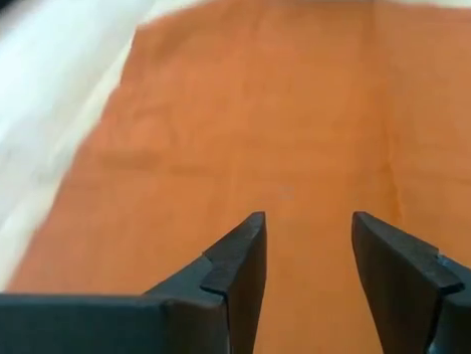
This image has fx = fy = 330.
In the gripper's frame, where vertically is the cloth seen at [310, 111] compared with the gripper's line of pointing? Up 15 millimetres
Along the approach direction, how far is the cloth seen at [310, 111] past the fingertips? 165 millimetres
